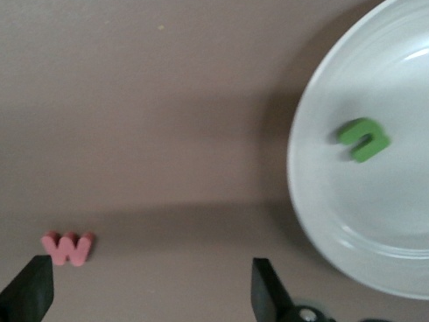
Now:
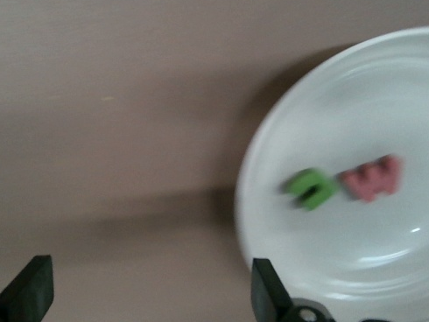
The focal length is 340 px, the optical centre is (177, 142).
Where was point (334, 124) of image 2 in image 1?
[393, 70]
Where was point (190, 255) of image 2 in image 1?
[231, 210]
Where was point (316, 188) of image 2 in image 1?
[370, 137]
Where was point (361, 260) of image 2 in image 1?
[413, 223]
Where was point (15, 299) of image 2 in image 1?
on the gripper
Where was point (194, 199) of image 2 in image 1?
[240, 148]
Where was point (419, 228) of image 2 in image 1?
out of view
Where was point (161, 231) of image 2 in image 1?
[203, 181]
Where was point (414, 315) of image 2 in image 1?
out of view
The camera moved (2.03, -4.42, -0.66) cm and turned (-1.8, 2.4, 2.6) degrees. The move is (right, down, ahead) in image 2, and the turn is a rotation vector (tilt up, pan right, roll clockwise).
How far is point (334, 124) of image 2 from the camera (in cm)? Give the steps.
Same point in image 1: (393, 70)
Lens distortion: small
With the camera's turn undone = (393, 70) rotated by (1.8, -2.4, -2.6) degrees = (371, 51)
Shift in y = 51 - 124 = -73 px
Pixels from centre = 51 - 142 = -91 px
Depth = (focal length * move down - pixels from centre * move ahead) / shift = (340 * (-4.42) - (-91) * (-0.66)) / (-73) = (-1502.8 - 60.06) / (-73) = -1562.86 / (-73) = 21.4 cm
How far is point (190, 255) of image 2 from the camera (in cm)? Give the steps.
Same point in image 1: (231, 210)
Lens distortion: small
With the camera's turn undone = (231, 210) rotated by (1.8, -2.4, -2.6) degrees = (219, 196)
Shift in y = 196 - 255 = -59 px
Pixels from centre = 196 - 142 = 54 px
Depth = (focal length * move down - pixels from centre * move ahead) / shift = (340 * (-4.42) - 54 * (-0.66)) / (-59) = (-1502.8 - (-35.64)) / (-59) = -1467.16 / (-59) = 24.9 cm
